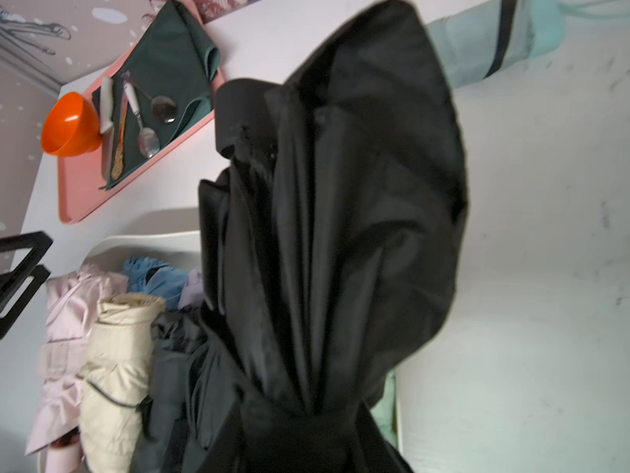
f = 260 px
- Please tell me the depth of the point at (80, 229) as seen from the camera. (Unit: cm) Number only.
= 43.5
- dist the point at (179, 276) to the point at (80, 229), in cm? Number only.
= 29.5
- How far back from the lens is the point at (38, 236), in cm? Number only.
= 23.4
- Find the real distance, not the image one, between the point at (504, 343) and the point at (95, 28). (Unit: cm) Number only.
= 81.5
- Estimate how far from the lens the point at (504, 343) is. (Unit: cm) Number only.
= 23.2
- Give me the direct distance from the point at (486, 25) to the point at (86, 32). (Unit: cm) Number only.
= 71.0
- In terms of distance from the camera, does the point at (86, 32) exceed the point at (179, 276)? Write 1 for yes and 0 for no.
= 1
